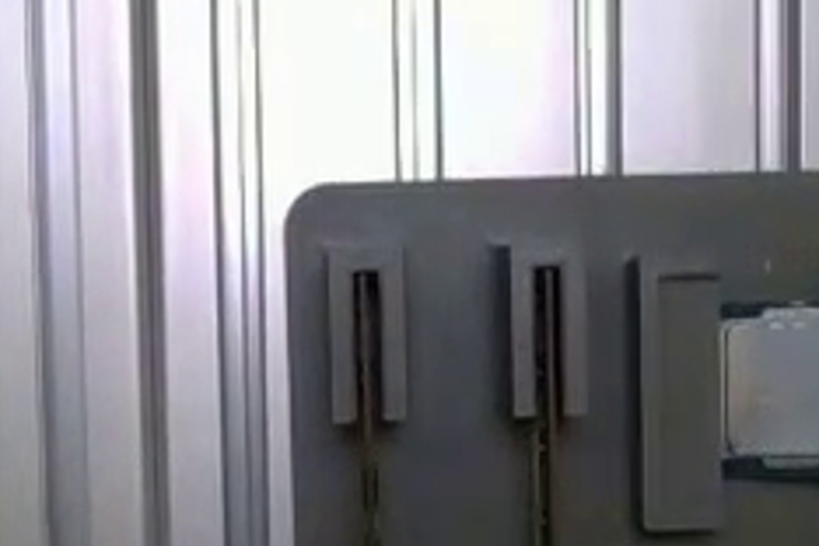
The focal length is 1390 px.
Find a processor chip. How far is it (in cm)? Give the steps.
Position in the image: (806, 365)
Edges: (803, 307), (808, 475)
Size in the image = √((808 − 803)² + (475 − 307)²) = 168 px
Real size ≈ 3.5 cm
Depth = focal length × real size ÷ size in the image = 1390 × 3.5 ÷ 168 = 29.0 cm
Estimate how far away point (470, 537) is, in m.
0.295
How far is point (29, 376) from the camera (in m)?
0.300
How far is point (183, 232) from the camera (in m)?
0.298
